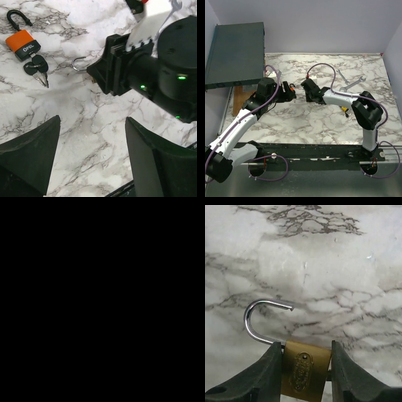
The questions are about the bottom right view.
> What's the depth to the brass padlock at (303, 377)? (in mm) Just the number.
140
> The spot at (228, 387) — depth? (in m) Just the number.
0.079
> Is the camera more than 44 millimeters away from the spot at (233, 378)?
Yep
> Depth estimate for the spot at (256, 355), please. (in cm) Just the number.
18.2
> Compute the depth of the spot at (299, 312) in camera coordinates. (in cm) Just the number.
17.6
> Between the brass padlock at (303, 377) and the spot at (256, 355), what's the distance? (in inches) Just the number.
2.2
